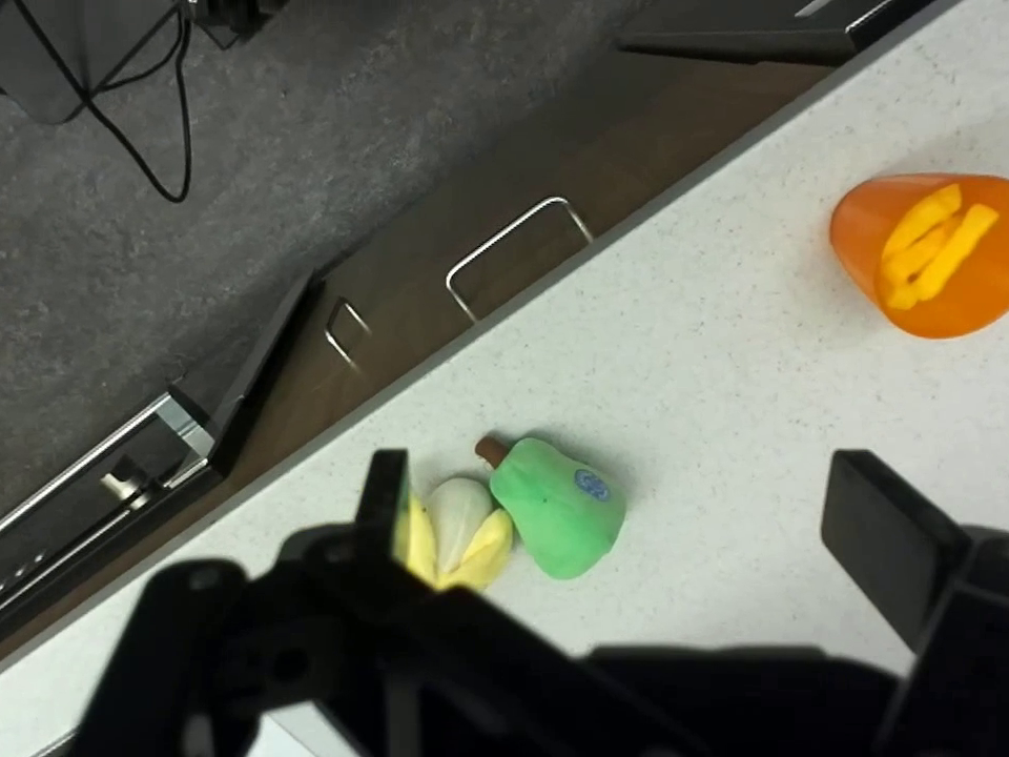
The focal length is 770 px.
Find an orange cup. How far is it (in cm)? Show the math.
Location: (993, 279)
Edges: (937, 174), (937, 339)
Size in pixels = 339 - 174 = 165 px
Actual size ≈ 7.9 cm
Depth = focal length · actual size / size in pixels = 770 · 7.9 / 165 = 36.9 cm
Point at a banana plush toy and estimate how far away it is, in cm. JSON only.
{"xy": [458, 518], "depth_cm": 46.5}
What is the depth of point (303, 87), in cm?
124.3
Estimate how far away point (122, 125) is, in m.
1.267
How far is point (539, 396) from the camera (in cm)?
47.4
